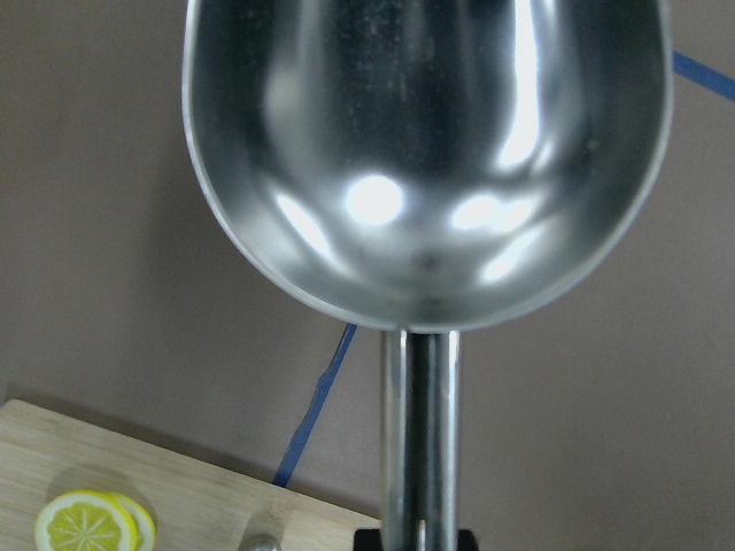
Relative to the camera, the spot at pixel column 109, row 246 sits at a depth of 31.5 cm.
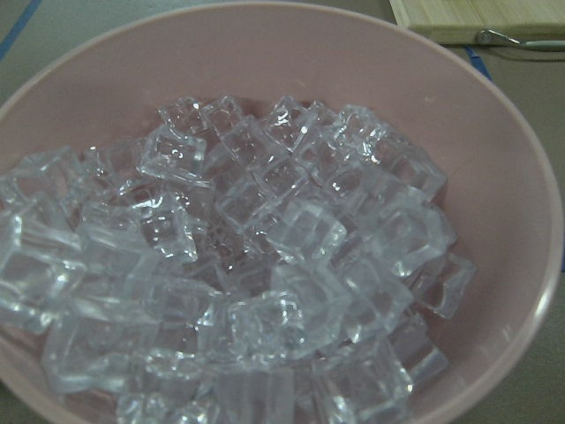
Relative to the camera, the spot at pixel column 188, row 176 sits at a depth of 17.6 cm.
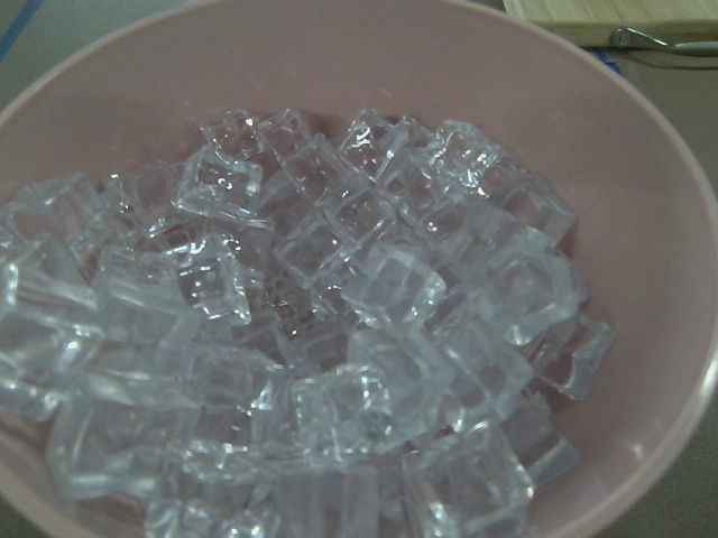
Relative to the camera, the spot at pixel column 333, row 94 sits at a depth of 22.4 cm.
